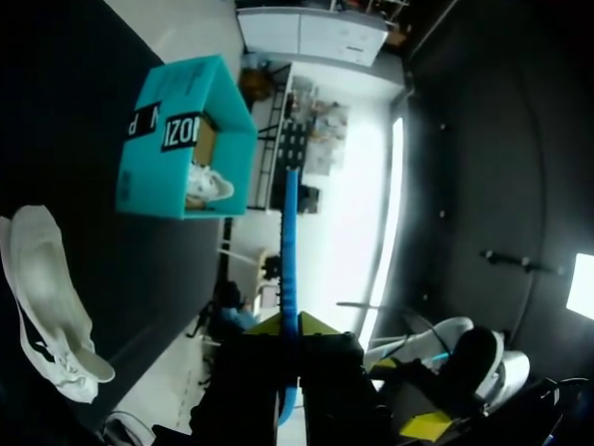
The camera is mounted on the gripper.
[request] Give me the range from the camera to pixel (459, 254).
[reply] 2.21 m
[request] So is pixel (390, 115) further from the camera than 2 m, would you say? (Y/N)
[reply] Y
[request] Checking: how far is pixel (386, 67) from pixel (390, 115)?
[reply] 0.95 m
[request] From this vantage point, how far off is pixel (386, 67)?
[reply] 2.50 m
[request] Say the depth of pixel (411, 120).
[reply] 2.77 m
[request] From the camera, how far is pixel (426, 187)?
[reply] 2.84 m
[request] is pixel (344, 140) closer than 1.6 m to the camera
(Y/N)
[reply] N
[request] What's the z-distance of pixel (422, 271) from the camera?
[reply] 2.89 m
